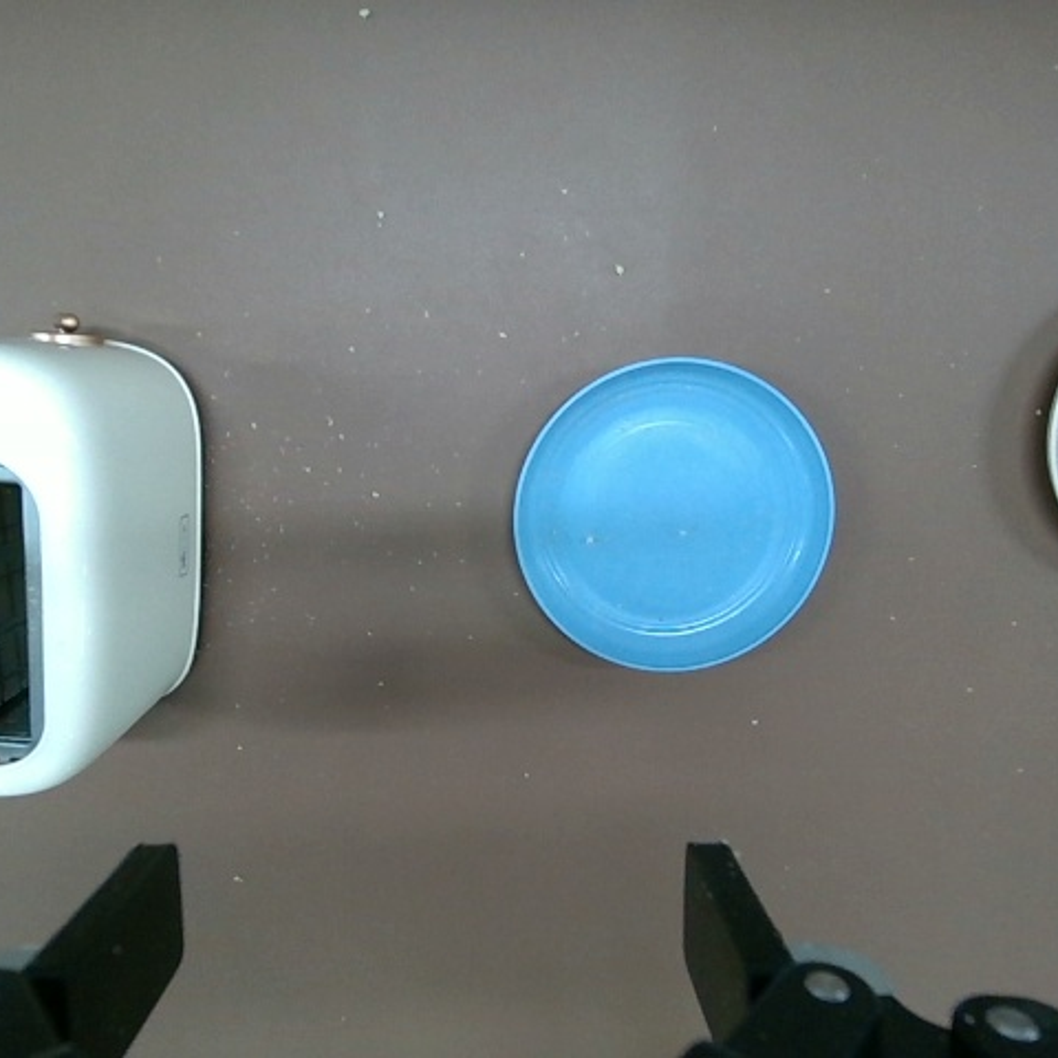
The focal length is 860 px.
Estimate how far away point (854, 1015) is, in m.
0.098
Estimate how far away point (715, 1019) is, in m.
0.126
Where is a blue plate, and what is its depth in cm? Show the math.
Location: (675, 494)
Opposite edges: (516, 546), (832, 482)
Span in pixels = sqrt((832 - 516)^2 + (546 - 482)^2) = 322 px
Physical span ≈ 20.0 cm
Distance from the camera = focal length * physical span / span in pixels = 860 * 20.0 / 322 = 53.4 cm
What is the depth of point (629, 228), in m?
0.519
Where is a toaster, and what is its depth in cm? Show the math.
Location: (54, 450)
Opposite edges: (8, 340), (8, 794)
Span in pixels = 794 - 340 = 454 px
Physical span ≈ 21.9 cm
Distance from the camera = focal length * physical span / span in pixels = 860 * 21.9 / 454 = 41.5 cm
